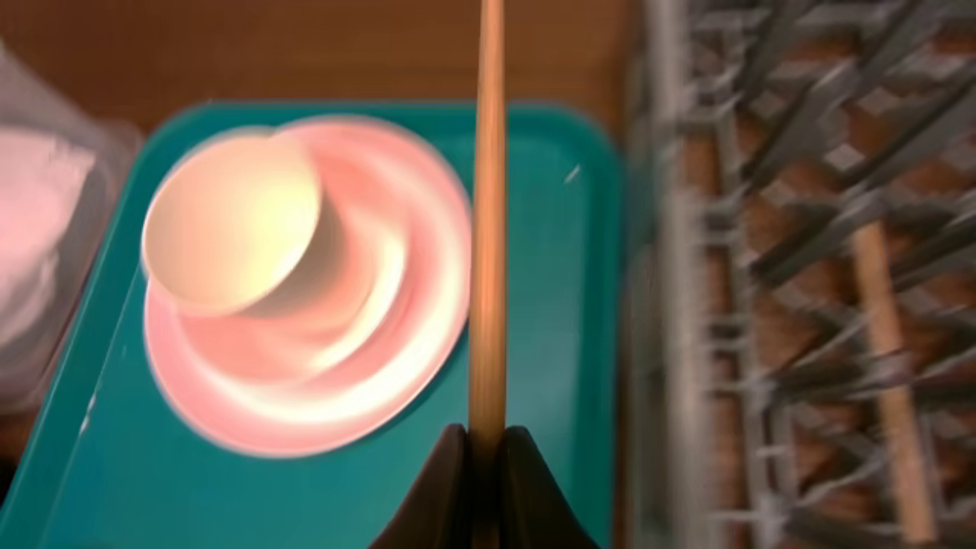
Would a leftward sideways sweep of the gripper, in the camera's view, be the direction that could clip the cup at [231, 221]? Yes
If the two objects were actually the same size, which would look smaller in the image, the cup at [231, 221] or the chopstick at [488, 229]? The cup
